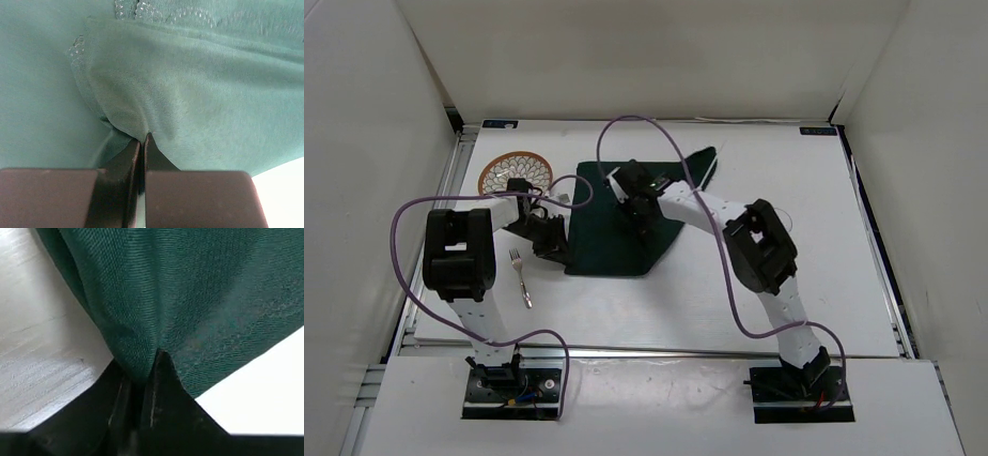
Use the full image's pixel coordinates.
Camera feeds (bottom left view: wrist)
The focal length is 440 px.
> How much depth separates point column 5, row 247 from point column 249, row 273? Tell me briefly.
It's 5.8 cm farther away.
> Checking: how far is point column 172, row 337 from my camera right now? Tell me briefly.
Roughly 14.9 cm.
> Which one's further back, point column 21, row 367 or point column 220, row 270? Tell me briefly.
Point column 220, row 270 is the more distant one.
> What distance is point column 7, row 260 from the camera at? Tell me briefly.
About 10.3 cm.
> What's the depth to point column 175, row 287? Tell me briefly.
Roughly 13.8 cm.
